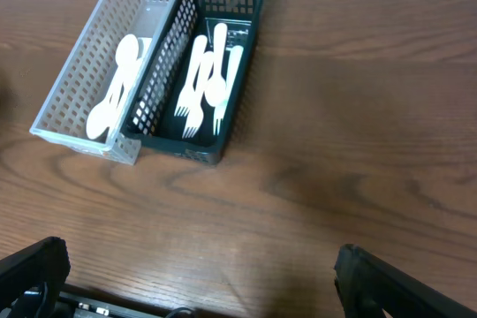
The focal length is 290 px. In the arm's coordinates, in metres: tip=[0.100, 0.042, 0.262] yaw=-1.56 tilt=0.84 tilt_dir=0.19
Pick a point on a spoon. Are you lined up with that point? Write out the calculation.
Spoon: at (215, 93)
Spot straight below the gripper: (244, 272)
Offset right in the picture ~ -0.030 m
Offset up in the picture ~ 0.247 m
Picture right, in the arm's axes = (cos(yaw), sin(yaw)) = (cos(-1.56), sin(-1.56)) = (0.011, -1.000)
Picture up, in the arm's axes = (-sin(yaw), cos(yaw)) = (1.000, 0.011)
Move = offset right * picture right + offset up * picture up = -0.030 * (0.011, -1.000) + 0.247 * (1.000, 0.011) = (0.247, 0.033) m
Goal = tip + move = (0.100, 0.042) + (0.247, 0.033) = (0.347, 0.075) m
Length of the move = sqrt(0.247**2 + 0.033**2) = 0.249 m
Lined up (within 0.02 m)? 0.249 >= 0.02, so no
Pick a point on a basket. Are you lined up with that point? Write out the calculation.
Basket: at (154, 127)
Spot straight below the gripper: (244, 272)
Offset right in the picture ~ -0.118 m
Offset up in the picture ~ 0.194 m
Picture right, in the arm's axes = (cos(yaw), sin(yaw)) = (cos(-1.56), sin(-1.56)) = (0.011, -1.000)
Picture up, in the arm's axes = (-sin(yaw), cos(yaw)) = (1.000, 0.011)
Move = offset right * picture right + offset up * picture up = -0.118 * (0.011, -1.000) + 0.194 * (1.000, 0.011) = (0.193, 0.120) m
Goal = tip + move = (0.100, 0.042) + (0.193, 0.120) = (0.293, 0.162) m
Length of the move = sqrt(0.193**2 + 0.120**2) = 0.227 m
Lined up (within 0.02 m)? 0.227 >= 0.02, so no
